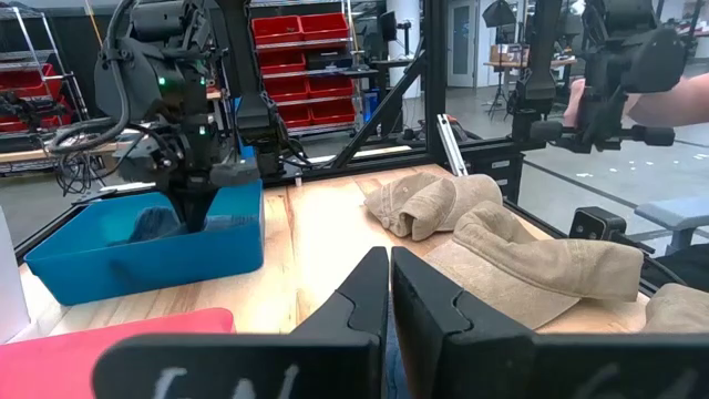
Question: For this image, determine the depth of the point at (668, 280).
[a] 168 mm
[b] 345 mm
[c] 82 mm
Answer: [b] 345 mm

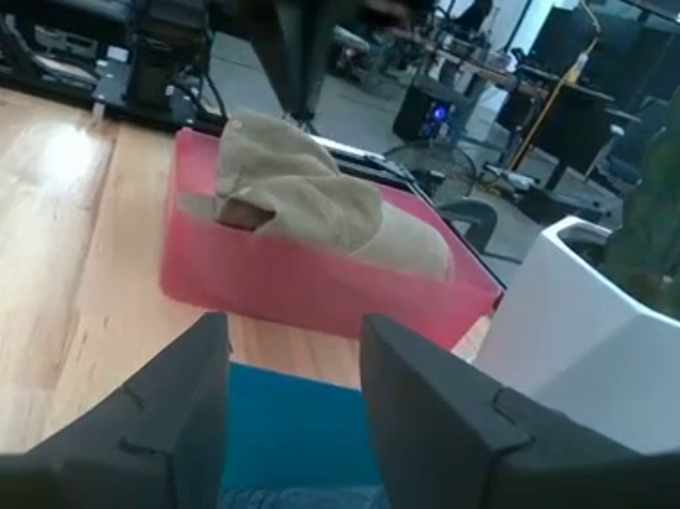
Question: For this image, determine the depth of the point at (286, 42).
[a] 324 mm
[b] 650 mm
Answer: [a] 324 mm

